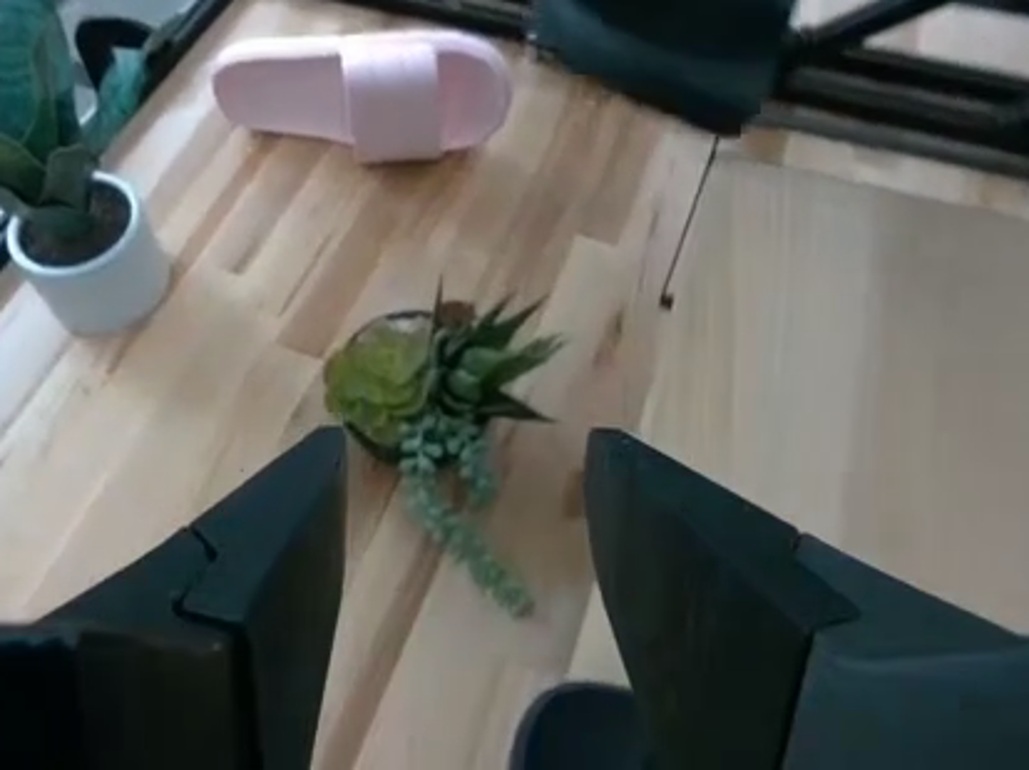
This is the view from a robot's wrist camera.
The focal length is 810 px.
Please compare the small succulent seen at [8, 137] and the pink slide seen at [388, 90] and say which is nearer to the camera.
the small succulent

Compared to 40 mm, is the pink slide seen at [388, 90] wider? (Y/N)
Y

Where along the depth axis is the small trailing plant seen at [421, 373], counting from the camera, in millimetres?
approx. 478 mm

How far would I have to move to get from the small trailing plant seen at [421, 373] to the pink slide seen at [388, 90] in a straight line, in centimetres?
approx. 24.6 cm

